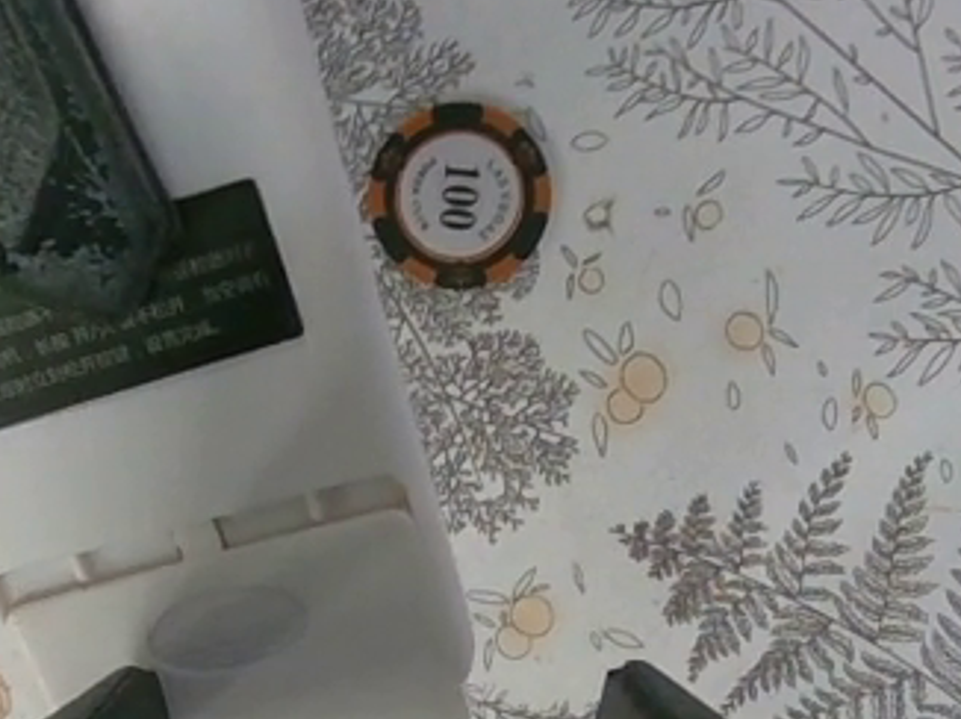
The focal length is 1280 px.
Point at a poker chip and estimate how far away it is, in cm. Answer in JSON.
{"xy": [458, 193], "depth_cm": 27.7}
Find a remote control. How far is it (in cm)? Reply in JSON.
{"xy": [231, 443], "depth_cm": 13.4}
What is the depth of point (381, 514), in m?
0.139
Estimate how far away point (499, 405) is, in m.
0.288
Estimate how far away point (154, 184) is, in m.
0.119
